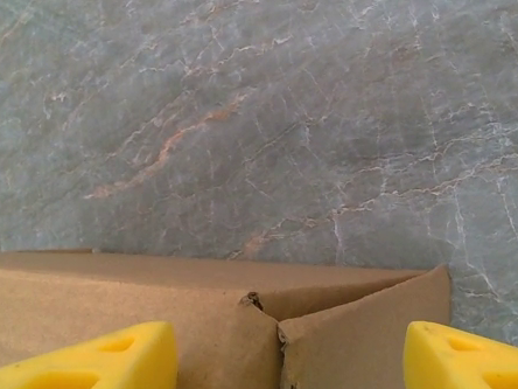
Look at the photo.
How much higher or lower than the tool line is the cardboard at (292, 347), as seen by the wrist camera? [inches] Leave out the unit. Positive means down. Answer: 0.4
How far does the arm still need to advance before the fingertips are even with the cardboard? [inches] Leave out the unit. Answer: 0.3
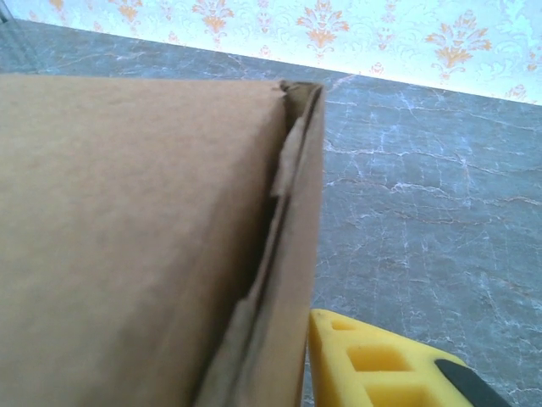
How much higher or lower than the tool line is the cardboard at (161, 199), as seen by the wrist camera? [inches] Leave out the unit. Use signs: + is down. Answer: -1.8
